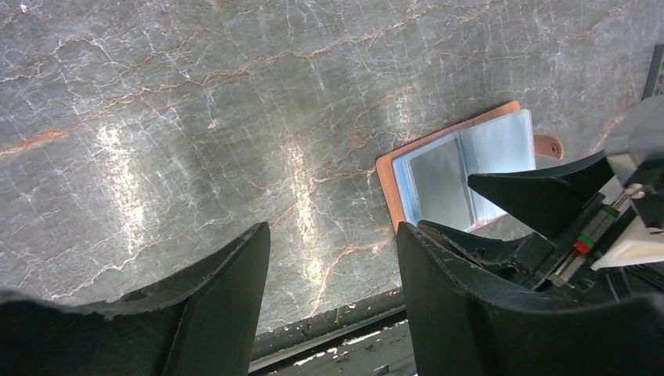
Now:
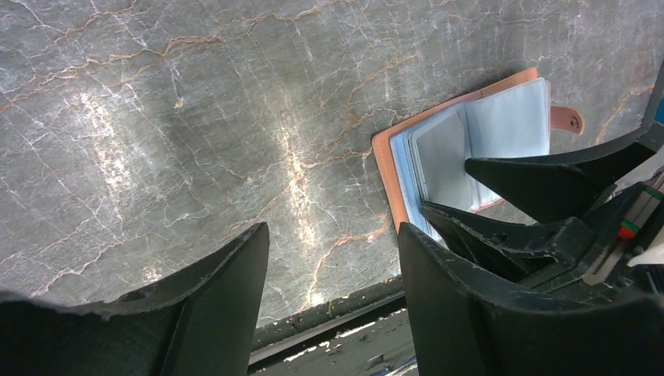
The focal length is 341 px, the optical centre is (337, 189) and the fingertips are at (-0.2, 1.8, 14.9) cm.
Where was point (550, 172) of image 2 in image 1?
[540, 184]
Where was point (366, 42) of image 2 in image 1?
[369, 75]
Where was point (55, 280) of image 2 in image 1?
[99, 273]
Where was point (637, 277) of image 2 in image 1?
[600, 279]
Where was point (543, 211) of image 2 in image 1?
[540, 221]
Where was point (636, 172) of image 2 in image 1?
[612, 183]
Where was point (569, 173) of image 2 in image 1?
[557, 185]
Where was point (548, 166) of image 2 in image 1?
[538, 179]
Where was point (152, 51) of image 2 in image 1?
[193, 81]
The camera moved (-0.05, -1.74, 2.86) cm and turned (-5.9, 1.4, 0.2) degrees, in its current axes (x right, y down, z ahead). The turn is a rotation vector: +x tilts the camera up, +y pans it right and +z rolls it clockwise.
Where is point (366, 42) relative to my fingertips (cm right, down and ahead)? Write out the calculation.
Match in image 1: (369, 75)
Lens distortion: small
With the camera's turn undone = (369, 75) rotated by (5.9, -1.4, -0.2) degrees = (361, 35)
Disparity in y = 35 − 42 = -7 px, too small to triangulate
Estimated depth ≈ 21.9 cm
Right of the camera = (x − centre x) × depth ÷ focal length = (366 − 337) × 21.9 ÷ 341 = 1.9 cm
Down from the camera = (y − centre y) × depth ÷ focal length = (42 − 189) × 21.9 ÷ 341 = -9.4 cm
From the fingertips = (right, down, depth) − fingertips = (1.9, -9.4, 21.9) − (-0.2, 1.8, 14.9) = (2.1, -11.2, 7.0) cm
Between the fingers? no
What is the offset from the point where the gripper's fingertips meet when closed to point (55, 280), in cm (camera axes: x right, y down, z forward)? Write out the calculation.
Match in image 1: (99, 273)
Lens distortion: small
With the camera's turn undone = (99, 273) rotated by (5.9, -1.4, -0.2) degrees = (92, 239)
Disparity in y = 239 − 280 = -41 px
Pixels from centre = 239 − 189 = 50 px
Depth = (focal length × move down − pixels from centre × move ahead) ÷ disparity = (341 × (-1.74) − 50 × 2.86) ÷ (-41) = (-593.34 − 143) ÷ (-41) = -736.34 ÷ (-41) = 18.0 cm
Right of the camera ≈ -15.1 cm
Down from the camera ≈ 4.8 cm
From the fingertips = (right, down, depth) − fingertips = (-15.1, 4.8, 18.0) − (-0.2, 1.8, 14.9) = (-14.9, 3.0, 3.1) cm
Between the fingers? no
